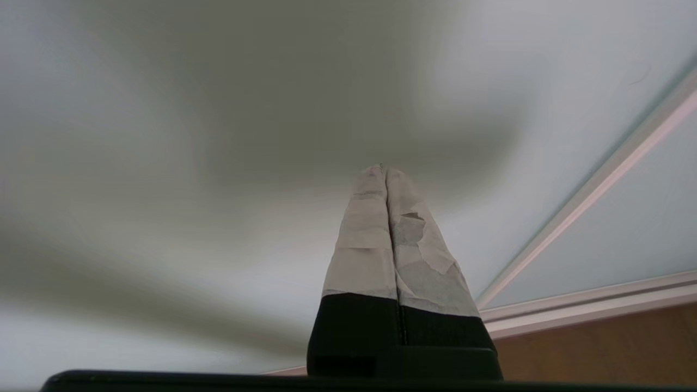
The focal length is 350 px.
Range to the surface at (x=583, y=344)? 0.80 meters.
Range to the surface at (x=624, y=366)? 0.78 meters.
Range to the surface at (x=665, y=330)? 0.82 meters.
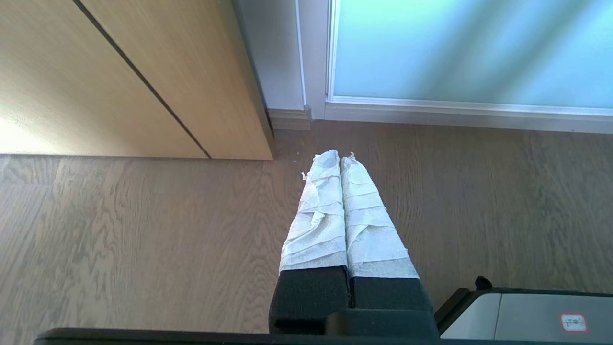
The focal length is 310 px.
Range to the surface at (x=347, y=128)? 0.82 meters.
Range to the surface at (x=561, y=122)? 0.78 meters.
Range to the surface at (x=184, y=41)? 0.39 meters.
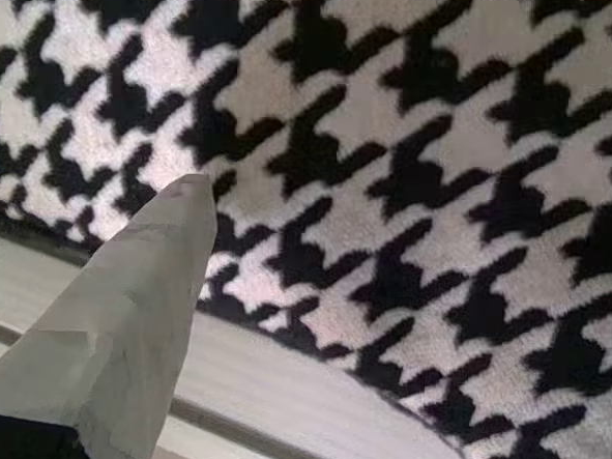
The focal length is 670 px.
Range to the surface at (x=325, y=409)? 0.25 meters.
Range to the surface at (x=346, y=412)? 0.24 meters.
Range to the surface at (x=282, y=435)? 0.25 meters.
